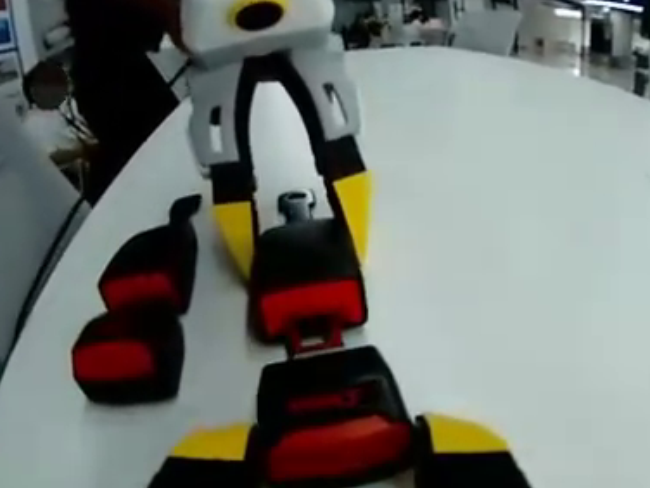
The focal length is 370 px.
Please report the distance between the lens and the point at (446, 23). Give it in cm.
448.1 cm.

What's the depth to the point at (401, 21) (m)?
4.626 m.

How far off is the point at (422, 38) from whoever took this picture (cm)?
454.7 cm.

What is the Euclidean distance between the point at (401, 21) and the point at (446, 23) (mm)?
670 mm.

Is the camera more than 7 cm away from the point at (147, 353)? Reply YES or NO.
YES.

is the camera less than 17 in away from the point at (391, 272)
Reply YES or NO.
YES.

